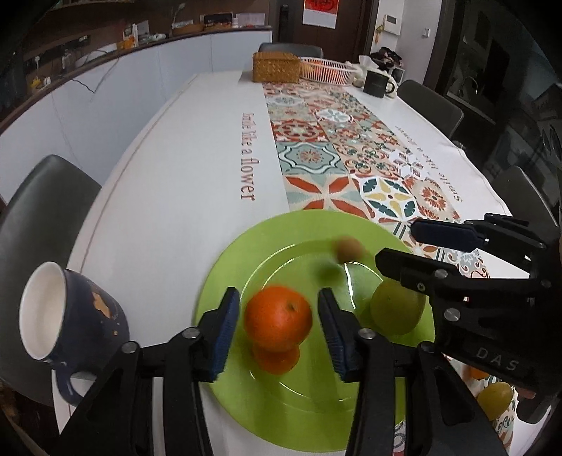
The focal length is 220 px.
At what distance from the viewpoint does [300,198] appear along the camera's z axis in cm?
25.6

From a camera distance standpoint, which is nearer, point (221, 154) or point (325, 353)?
point (325, 353)

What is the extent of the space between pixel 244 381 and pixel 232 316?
0.07m

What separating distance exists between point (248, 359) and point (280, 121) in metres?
0.40

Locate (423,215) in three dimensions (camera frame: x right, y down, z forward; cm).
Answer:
(20.7, -3.4, 25.7)

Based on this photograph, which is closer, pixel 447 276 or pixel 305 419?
pixel 447 276

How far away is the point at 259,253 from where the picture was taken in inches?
7.50

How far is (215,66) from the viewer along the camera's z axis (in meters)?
1.22

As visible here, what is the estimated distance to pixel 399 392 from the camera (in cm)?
12.1

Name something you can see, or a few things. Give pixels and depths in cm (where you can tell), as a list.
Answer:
- counter (169, 182): 26.6 cm
- green plate (225, 281): 17.0 cm
- orange (278, 318): 8.9 cm
- dark mug (67, 316)

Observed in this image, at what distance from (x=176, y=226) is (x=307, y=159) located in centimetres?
20.7

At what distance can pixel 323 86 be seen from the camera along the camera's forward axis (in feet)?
1.97

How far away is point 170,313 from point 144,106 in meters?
1.47

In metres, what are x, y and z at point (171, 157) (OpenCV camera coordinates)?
(-0.175, -0.132, 0.303)

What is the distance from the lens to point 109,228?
217 mm

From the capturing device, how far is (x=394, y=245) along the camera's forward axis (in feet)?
0.65

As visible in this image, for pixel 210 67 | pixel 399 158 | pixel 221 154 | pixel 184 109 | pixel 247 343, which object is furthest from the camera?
pixel 210 67

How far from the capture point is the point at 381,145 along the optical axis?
361mm
